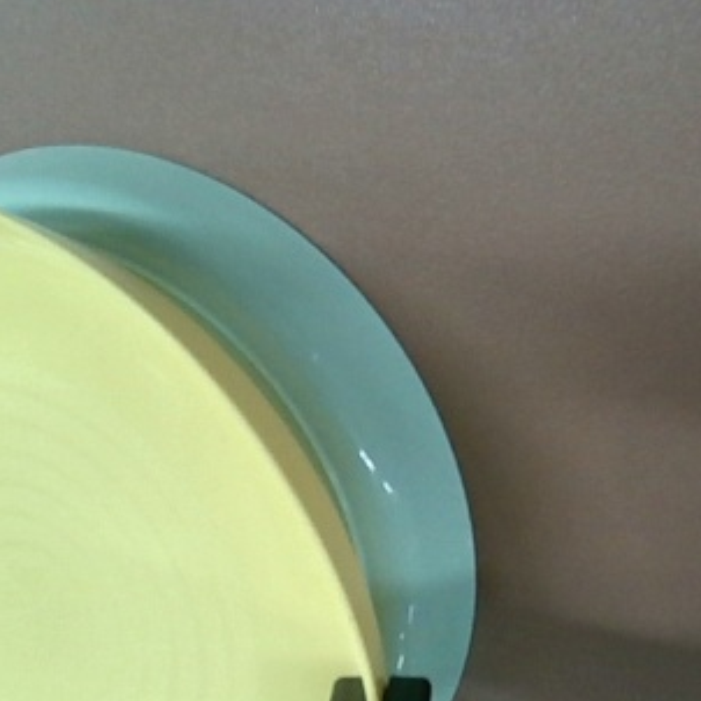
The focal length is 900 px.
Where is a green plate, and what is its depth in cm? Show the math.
Position in the image: (360, 432)
Edges: (69, 146), (476, 595)
Size in pixels = √((476 − 69)² + (595 − 146)²) = 606 px
Real size ≈ 13.2 cm
Distance from the camera = focal length × real size / size in pixels = 900 × 13.2 / 606 = 19.6 cm
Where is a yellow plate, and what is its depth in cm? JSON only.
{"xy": [3, 548], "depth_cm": 19.7}
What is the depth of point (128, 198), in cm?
19.4
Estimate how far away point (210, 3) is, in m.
0.177
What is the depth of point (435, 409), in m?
0.186
